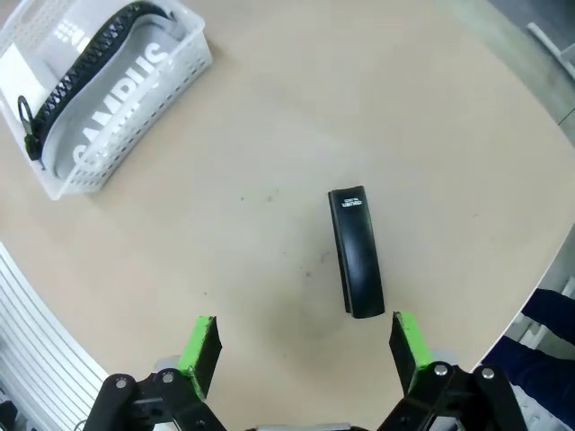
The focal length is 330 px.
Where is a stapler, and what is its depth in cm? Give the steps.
Location: (357, 251)
Opposite edges: (347, 188), (366, 317)
Span in the image = √((366 - 347)² + (317 - 188)²) = 130 px
Real span ≈ 11.1 cm
Distance from the camera = focal length · real span / span in the image = 330 · 11.1 / 130 = 28.2 cm
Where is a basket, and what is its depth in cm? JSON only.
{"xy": [171, 75], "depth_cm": 27.3}
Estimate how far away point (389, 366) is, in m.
0.31
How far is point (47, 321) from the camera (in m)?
0.48
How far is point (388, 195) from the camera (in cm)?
30.3
